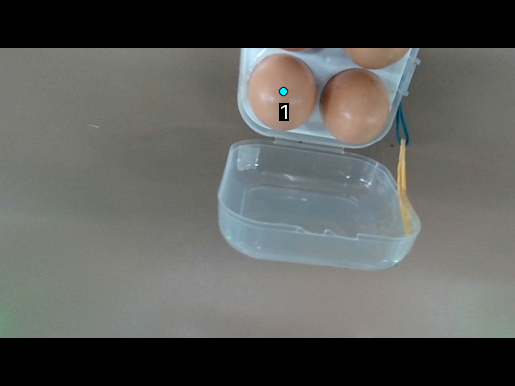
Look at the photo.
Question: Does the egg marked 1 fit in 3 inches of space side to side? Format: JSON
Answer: {"result": true}

